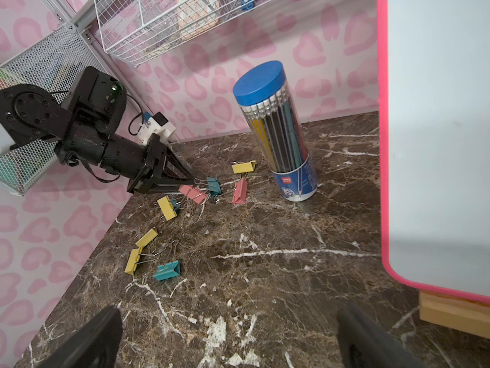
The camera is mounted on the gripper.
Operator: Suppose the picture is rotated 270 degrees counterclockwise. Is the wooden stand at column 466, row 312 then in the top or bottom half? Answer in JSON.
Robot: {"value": "bottom"}
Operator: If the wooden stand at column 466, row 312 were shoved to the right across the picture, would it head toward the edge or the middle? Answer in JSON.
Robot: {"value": "the edge"}
